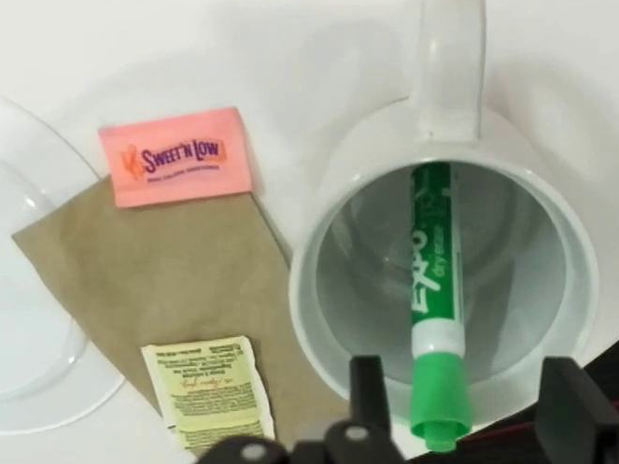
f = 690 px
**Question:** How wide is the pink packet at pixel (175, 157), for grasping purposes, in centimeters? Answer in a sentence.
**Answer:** The breadth of the pink packet at pixel (175, 157) is about 3.5 centimeters.

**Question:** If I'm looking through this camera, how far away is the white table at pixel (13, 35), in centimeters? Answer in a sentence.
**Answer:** In camera coordinates, the white table at pixel (13, 35) has a depth of 27.5 centimeters.

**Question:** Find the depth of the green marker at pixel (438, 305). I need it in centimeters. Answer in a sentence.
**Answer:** The green marker at pixel (438, 305) appears at a camera distance of 21.9 centimeters.

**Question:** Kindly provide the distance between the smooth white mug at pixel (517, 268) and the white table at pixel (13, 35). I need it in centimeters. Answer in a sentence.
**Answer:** A straight line from the smooth white mug at pixel (517, 268) to the white table at pixel (13, 35) would be 22.0 centimeters long.

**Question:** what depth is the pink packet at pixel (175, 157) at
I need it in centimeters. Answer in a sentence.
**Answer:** The pink packet at pixel (175, 157) appears at a camera distance of 29.2 centimeters.

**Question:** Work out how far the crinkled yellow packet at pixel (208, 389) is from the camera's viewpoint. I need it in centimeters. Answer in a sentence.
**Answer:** The estimated depth of the crinkled yellow packet at pixel (208, 389) from the camera is 34.6 centimeters.

